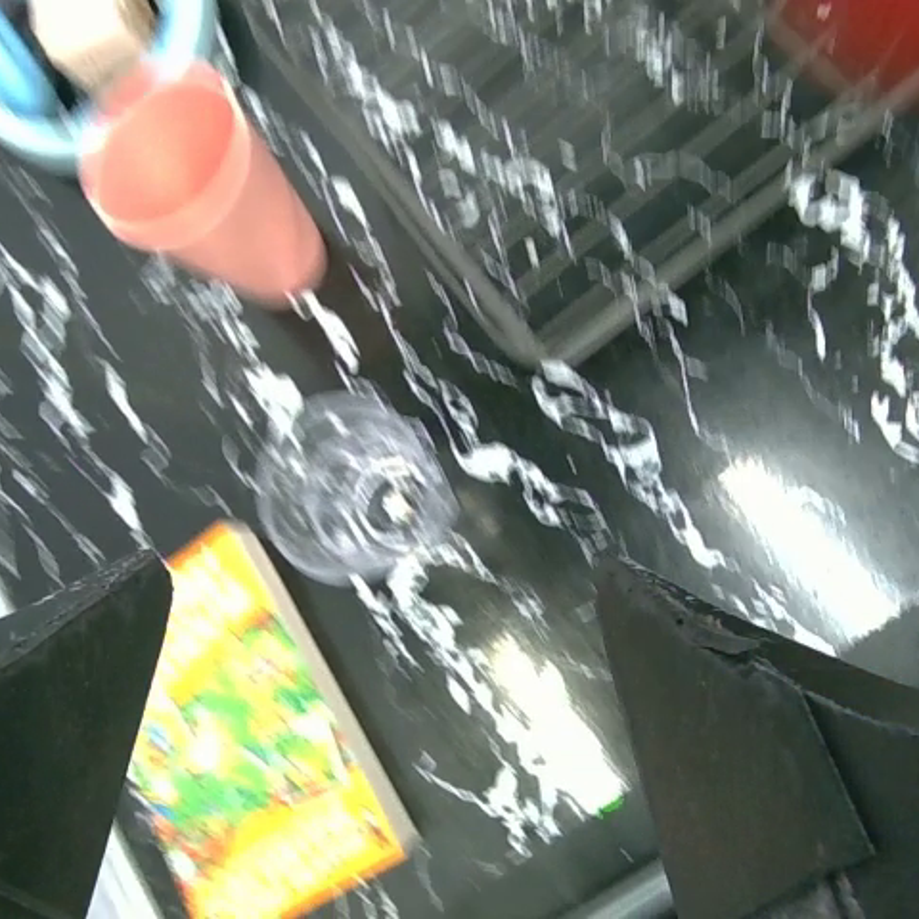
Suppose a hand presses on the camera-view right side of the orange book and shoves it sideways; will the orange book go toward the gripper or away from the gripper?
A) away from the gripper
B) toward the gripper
A
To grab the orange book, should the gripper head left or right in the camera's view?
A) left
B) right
A
